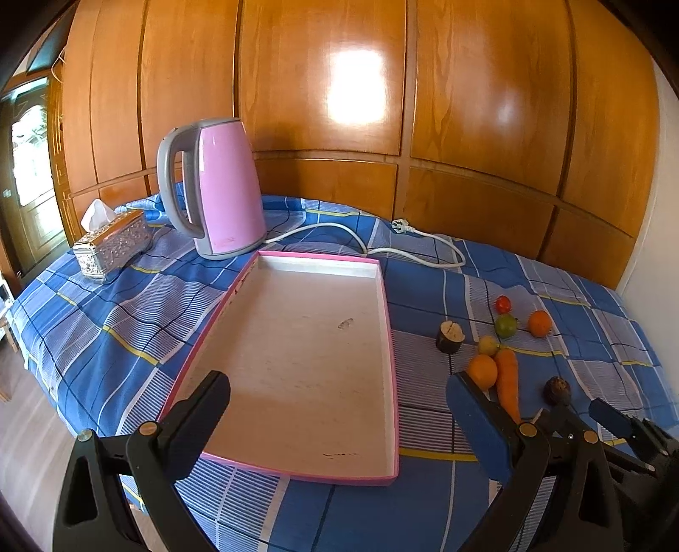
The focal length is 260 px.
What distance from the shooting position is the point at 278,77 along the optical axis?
40.9 centimetres

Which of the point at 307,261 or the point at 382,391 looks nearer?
the point at 382,391

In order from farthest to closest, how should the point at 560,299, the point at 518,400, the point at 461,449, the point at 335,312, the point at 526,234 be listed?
the point at 526,234
the point at 560,299
the point at 335,312
the point at 518,400
the point at 461,449

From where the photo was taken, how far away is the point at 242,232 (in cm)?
41.8

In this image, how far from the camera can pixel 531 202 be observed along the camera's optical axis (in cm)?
44.3

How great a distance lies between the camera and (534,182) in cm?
41.4

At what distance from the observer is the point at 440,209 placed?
51.7cm

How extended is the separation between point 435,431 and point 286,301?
234 millimetres

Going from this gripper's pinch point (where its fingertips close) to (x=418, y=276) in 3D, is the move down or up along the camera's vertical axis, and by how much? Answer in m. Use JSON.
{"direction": "up", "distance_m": 0.064}

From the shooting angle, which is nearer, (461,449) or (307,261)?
(461,449)

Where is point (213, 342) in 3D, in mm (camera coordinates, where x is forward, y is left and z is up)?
(253, 132, -50)

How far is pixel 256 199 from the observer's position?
423 millimetres

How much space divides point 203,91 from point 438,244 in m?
0.677

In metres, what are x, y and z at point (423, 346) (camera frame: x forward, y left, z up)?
(0.290, -0.101, -0.059)

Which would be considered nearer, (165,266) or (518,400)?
(518,400)

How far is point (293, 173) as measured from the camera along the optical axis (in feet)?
1.776

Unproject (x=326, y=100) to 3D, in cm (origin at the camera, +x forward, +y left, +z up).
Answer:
(43.0, 2.1, 40.4)

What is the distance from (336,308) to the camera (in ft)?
1.087

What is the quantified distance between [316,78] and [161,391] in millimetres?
596

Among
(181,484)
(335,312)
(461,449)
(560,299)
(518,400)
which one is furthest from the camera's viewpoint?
(560,299)

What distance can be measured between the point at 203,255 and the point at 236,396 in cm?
30.4

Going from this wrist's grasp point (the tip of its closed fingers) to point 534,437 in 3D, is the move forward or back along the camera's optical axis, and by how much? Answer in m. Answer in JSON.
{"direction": "back", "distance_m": 0.075}

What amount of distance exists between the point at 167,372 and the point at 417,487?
263 mm

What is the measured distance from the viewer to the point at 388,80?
0.379 metres

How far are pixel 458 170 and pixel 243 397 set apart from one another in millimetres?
550

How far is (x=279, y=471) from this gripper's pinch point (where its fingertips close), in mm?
93

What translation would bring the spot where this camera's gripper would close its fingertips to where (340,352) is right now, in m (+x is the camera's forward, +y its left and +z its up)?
(0.142, -0.004, -0.025)
